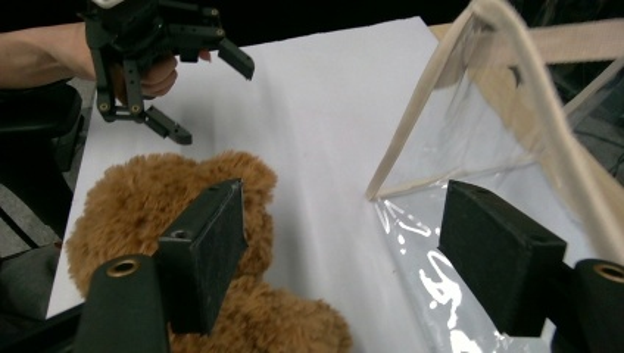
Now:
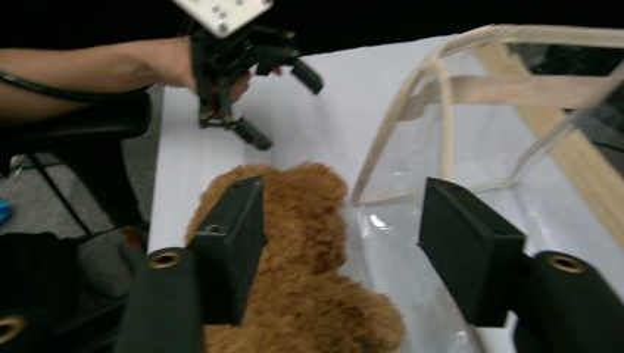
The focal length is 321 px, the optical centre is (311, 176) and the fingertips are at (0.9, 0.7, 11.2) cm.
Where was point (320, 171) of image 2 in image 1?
[241, 160]
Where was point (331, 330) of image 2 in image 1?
[228, 350]
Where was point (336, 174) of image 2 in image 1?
[262, 163]
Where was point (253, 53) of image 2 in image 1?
[167, 33]
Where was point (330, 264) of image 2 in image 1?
[245, 268]
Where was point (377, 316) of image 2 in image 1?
[299, 329]
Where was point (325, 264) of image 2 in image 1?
[240, 268]
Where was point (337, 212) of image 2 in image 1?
[260, 206]
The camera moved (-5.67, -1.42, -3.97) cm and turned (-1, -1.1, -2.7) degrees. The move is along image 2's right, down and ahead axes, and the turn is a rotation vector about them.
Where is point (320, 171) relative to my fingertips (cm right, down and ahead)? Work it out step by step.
Same point in image 1: (241, 160)
Lens distortion: small
Corrected for the turn = (241, 160) rotated by (1, 1.1, 2.7) degrees = (248, 151)
Disparity in x = 248 - 320 = -72 px
Pixels from centre = 248 - 311 = -63 px
Depth = (focal length · move right - pixels from centre · move ahead) / disparity = (321 · (-5.67) - (-63) · (-3.97)) / (-72) = (-1820.07 - 250.11) / (-72) = -2070.18 / (-72) = 28.8 cm
Right of the camera = (x - centre x) · depth / focal length = (320 - 311) · 28.8 / 321 = 0.8 cm
Down from the camera = (y - centre y) · depth / focal length = (171 - 176) · 28.8 / 321 = -0.4 cm
From the fingertips = (right, down, depth) - fingertips = (0.8, -0.4, 28.8) - (0.9, 0.7, 11.2) = (-0.1, -1.1, 17.6) cm
Between the fingers? no
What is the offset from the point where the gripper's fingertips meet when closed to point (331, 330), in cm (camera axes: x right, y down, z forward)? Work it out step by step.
Same point in image 1: (228, 350)
Lens distortion: small
Corrected for the turn = (228, 350) rotated by (1, 1.1, 2.7) degrees = (227, 338)
Disparity in x = 227 - 331 = -104 px
Pixels from centre = 227 - 311 = -84 px
Depth = (focal length · move right - pixels from centre · move ahead) / disparity = (321 · (-5.67) - (-84) · (-3.97)) / (-104) = (-1820.07 - 333.48) / (-104) = -2153.55 / (-104) = 20.7 cm
Right of the camera = (x - centre x) · depth / focal length = (331 - 311) · 20.7 / 321 = 1.3 cm
Down from the camera = (y - centre y) · depth / focal length = (330 - 176) · 20.7 / 321 = 9.9 cm
From the fingertips = (right, down, depth) - fingertips = (1.3, 9.9, 20.7) - (0.9, 0.7, 11.2) = (0.4, 9.2, 9.5) cm
Between the fingers? no
